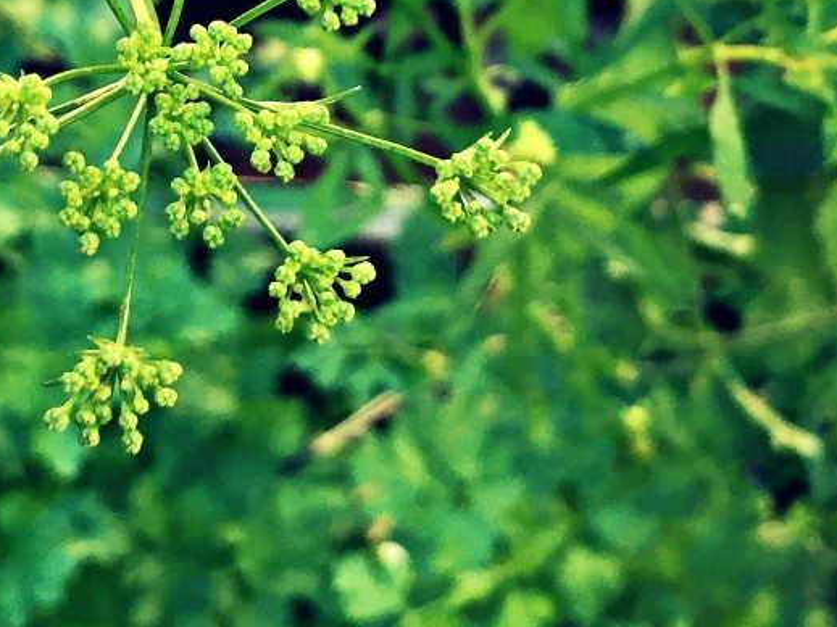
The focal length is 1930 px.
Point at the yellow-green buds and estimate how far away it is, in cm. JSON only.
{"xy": [113, 392], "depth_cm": 14.0}
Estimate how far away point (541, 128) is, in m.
0.195
